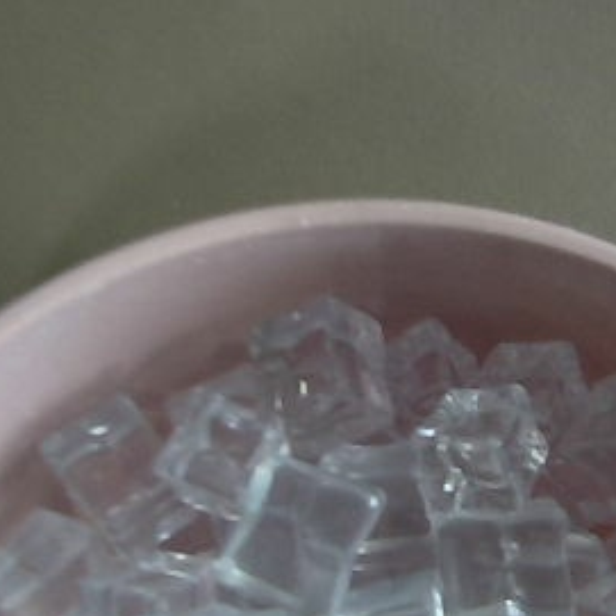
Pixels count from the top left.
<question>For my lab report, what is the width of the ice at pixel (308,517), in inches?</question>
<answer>Somewhere near 0.8 inches.</answer>
